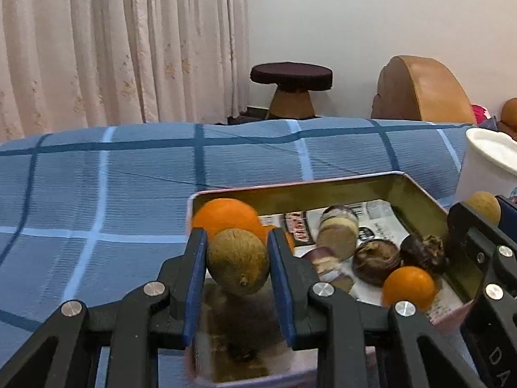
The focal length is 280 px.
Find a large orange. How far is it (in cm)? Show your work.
Location: (218, 215)
Edges: (193, 217), (259, 221)
Apparent size = √((259 − 193)² + (221 − 217)²) = 66 px
Real size ≈ 4.2 cm
Depth = focal length × real size ÷ apparent size = 280 × 4.2 ÷ 66 = 17.8 cm
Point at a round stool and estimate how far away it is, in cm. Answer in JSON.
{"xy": [295, 79], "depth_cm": 182.0}
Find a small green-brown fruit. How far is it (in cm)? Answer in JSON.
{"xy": [238, 262], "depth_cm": 10.2}
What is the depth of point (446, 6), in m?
1.449
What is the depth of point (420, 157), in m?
0.270
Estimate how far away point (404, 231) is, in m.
0.220
